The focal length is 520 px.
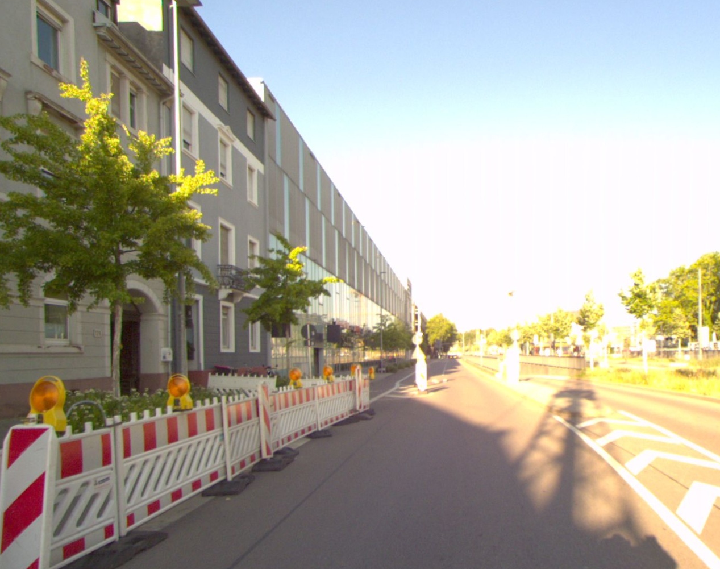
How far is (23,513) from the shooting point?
3.35 meters

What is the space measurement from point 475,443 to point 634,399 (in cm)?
942

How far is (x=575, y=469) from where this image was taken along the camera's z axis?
6.51 m

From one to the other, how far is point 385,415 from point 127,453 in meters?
10.4

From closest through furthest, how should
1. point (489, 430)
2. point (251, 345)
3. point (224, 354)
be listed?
1. point (489, 430)
2. point (224, 354)
3. point (251, 345)

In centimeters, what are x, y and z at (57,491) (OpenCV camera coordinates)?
(-199, 143, 389)

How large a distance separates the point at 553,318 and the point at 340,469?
1797 inches

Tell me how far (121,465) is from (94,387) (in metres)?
13.2

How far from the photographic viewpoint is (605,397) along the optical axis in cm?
1663

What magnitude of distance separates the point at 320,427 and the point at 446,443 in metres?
2.69

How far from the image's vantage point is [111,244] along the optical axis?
10.6 metres

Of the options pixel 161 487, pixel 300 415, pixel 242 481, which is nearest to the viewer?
pixel 161 487

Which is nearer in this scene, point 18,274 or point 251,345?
point 18,274

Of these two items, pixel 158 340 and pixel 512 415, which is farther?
pixel 158 340

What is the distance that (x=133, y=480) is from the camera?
483 centimetres

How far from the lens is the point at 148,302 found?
19811 mm

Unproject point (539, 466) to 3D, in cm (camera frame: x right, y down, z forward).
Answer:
(260, 261, 685)

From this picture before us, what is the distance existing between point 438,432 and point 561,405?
5.11m

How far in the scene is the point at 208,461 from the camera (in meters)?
6.19

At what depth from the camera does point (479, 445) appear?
889 cm

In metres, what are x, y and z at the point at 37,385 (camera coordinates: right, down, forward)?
(-7.72, 2.65, 14.72)

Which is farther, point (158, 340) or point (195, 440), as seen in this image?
point (158, 340)

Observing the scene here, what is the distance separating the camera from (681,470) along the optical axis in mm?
5995
